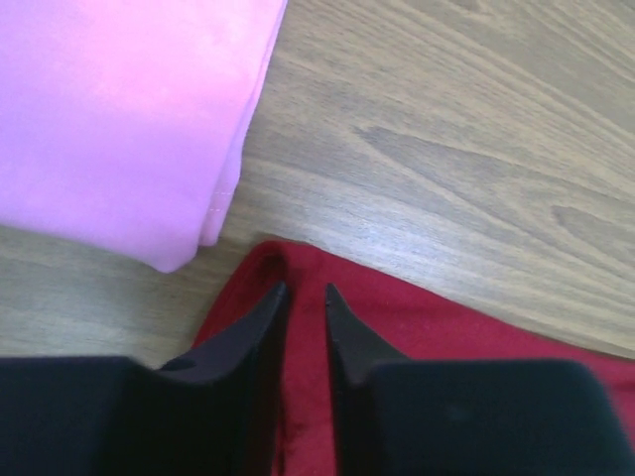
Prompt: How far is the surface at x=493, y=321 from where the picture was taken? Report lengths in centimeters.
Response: Depth: 20.7 cm.

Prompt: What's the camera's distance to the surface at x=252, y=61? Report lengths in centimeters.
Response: The depth is 13.4 cm.

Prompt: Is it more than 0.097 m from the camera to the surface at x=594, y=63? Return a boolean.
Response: True

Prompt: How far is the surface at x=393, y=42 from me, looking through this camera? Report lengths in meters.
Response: It's 0.166 m away.

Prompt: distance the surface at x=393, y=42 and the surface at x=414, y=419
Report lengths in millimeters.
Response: roughly 170 mm

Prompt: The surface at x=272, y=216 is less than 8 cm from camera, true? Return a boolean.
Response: False

